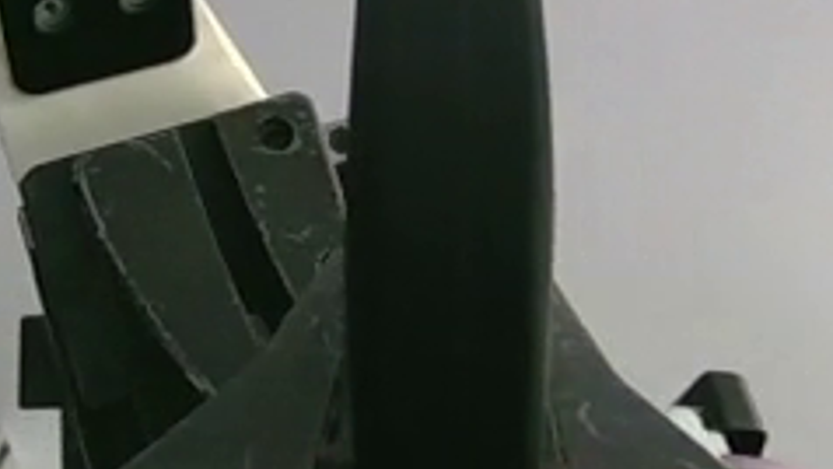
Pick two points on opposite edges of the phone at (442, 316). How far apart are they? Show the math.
True size ~ 1.2 cm
Opposite edges: (348, 316), (547, 316)
Size in pixels = 547 - 348 = 199 px
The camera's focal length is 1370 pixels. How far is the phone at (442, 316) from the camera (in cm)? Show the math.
Distance from the camera = focal length * true size / size in pixels = 1370 * 1.2 / 199 = 8.3 cm
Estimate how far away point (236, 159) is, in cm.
27.1
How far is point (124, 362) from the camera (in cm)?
26.0
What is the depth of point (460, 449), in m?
0.085
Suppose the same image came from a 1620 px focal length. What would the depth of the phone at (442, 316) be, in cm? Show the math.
Distance from the camera = focal length * true size / size in pixels = 1620 * 1.2 / 199 = 9.8 cm
